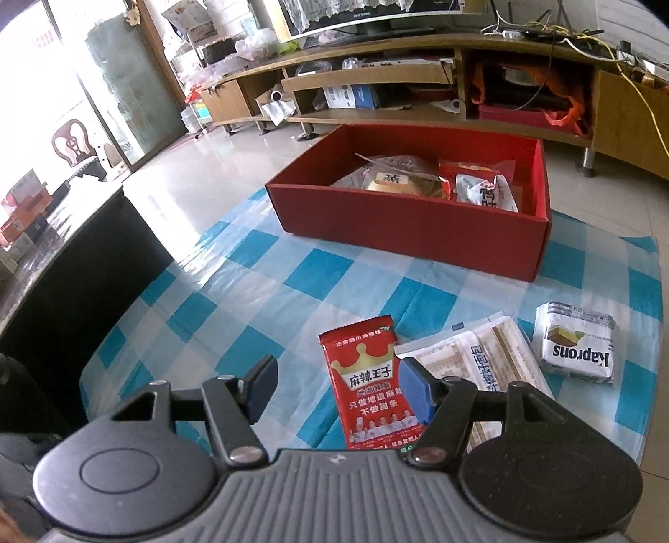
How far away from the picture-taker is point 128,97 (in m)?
1.881

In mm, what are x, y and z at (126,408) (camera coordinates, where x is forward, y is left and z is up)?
(66, 57, -32)

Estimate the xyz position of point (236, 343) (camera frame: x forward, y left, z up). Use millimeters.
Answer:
(288, 97, -51)

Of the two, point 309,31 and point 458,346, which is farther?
point 309,31

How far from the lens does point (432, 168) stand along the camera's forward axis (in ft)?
1.207

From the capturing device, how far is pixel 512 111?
0.671m

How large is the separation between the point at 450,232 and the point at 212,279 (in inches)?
10.75

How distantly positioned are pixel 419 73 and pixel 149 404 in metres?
0.953

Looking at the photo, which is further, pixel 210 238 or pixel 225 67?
pixel 225 67

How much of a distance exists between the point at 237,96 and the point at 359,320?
5.135 feet

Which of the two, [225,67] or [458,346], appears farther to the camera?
[225,67]

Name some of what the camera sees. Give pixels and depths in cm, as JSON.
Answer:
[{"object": "red box", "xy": [412, 233], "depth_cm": 27.5}, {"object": "pale flat packet", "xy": [489, 355], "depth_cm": 19.7}, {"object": "checked cloth", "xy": [267, 301], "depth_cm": 31.2}]

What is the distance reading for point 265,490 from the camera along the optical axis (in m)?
0.046

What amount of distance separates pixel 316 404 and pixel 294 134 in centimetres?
140.9

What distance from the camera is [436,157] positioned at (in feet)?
1.235

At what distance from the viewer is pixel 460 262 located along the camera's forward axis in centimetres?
27.1

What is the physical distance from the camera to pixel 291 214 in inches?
13.34

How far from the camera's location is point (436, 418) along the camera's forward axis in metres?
0.070
